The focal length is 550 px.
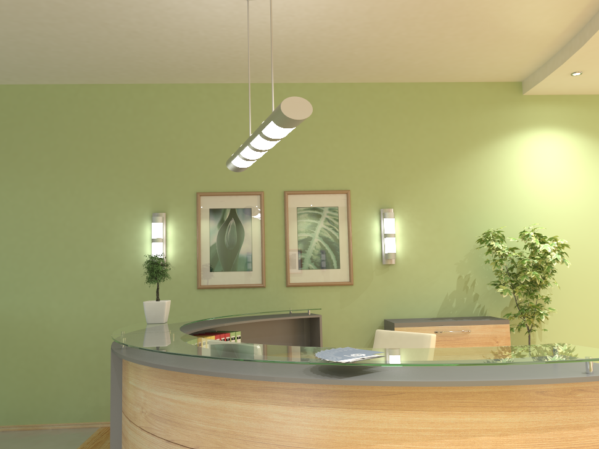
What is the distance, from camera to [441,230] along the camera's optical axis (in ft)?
19.0

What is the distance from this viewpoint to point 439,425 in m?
1.94

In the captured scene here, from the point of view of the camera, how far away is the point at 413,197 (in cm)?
582

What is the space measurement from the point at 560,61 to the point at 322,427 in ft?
14.9

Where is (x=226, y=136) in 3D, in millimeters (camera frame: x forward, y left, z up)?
(5754, 774, 927)

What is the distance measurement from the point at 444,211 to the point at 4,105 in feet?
15.5

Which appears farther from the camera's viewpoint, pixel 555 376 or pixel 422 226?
pixel 422 226

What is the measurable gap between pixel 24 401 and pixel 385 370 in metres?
4.62

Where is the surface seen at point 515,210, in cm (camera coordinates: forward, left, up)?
(587, -231, 15)

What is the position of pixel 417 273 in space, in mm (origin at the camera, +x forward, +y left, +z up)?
(5743, -1240, -513)

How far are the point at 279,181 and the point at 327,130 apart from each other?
756 millimetres

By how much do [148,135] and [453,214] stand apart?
333 centimetres

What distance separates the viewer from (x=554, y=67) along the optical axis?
529cm

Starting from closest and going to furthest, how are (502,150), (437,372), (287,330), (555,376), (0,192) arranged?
(555,376) → (437,372) → (287,330) → (0,192) → (502,150)

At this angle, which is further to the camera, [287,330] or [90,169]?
[90,169]

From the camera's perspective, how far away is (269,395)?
6.98 ft

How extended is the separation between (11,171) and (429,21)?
432 centimetres

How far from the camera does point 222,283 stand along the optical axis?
5.61m

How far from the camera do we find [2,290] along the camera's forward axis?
5.47 m

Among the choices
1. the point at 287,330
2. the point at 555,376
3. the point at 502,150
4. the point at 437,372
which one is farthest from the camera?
the point at 502,150

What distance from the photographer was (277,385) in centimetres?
212

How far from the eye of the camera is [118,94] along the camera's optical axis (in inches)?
225

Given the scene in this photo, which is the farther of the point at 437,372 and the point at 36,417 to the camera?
the point at 36,417
